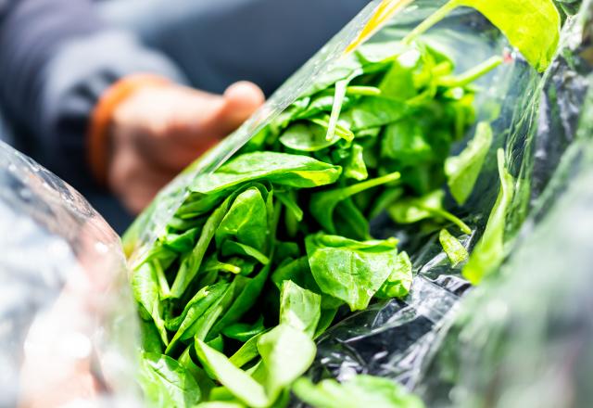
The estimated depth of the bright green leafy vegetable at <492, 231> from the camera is 49.7 centimeters.
